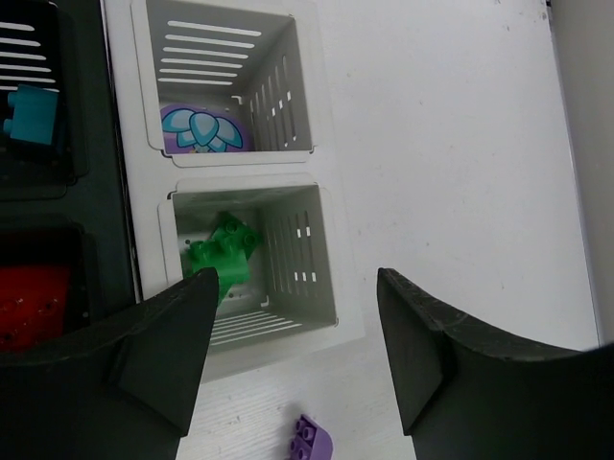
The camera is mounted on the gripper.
Gripper's trailing side when heading for the teal brick @ (31, 115), camera view: right or left?
Right.

Discarding the one that sits lower in the picture, which of the purple brick @ (309, 442) or the teal brick @ (31, 115) is kept?
The teal brick.

If this image were mirrored top-to-bottom, would the teal brick @ (31, 115) then be to the right or left of the purple brick @ (309, 442)?
Left.

If someone wants to set a spoon beside the green lego @ (227, 255) on the side opposite the gripper, which side, left or right, in the camera's view should they use?
Left.

If the robot turned its wrist camera as little as possible so that the black bin @ (87, 205) just slipped out of view, would it turn right or left?
Right.

Once the photo is flipped left to right, which side of the frame holds the black bin @ (87, 205), right or left?
Right.

